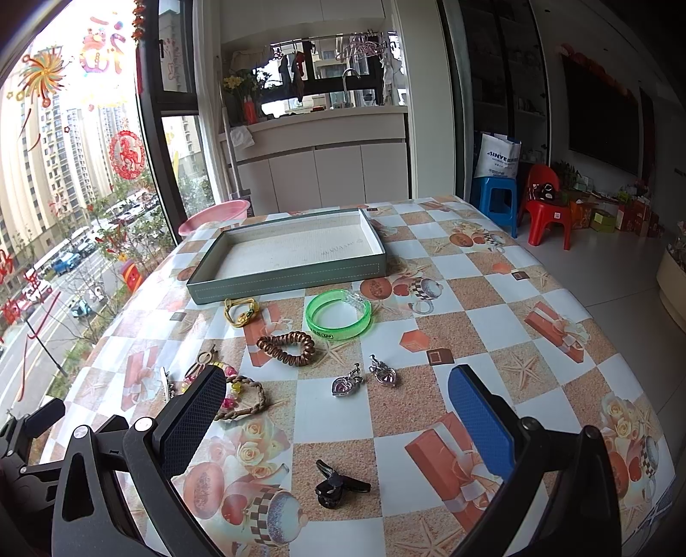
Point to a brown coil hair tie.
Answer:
[287, 347]

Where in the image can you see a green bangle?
(338, 316)

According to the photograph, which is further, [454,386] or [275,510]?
[275,510]

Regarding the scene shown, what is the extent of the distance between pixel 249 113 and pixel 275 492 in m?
1.815

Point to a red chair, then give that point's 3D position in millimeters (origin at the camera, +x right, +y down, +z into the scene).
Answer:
(547, 211), at (1433, -554, 1298)

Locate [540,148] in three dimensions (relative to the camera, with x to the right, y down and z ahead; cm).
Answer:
(171.5, -121.7, 146.2)

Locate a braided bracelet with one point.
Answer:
(244, 399)

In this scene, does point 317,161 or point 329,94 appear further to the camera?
point 329,94

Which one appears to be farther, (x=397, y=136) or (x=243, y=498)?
(x=397, y=136)

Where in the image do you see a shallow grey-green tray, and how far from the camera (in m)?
(283, 279), 0.345 m

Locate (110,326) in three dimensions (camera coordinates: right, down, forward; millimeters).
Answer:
(-378, 57, 318)

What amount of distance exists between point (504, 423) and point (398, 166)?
1687mm

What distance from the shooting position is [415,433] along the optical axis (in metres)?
0.179

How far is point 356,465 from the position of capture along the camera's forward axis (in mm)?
164

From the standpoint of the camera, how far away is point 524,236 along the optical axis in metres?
1.549

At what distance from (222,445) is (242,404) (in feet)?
0.149

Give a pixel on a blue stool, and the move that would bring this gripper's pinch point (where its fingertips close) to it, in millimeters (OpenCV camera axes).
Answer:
[497,201], offset (1113, -669, 1371)

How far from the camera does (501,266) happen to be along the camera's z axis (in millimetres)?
341

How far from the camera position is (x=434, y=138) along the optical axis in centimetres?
125.7

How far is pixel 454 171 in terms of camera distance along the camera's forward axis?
1369mm

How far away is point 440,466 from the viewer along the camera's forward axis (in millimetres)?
151

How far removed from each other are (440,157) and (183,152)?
1543 mm

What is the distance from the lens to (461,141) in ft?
4.090
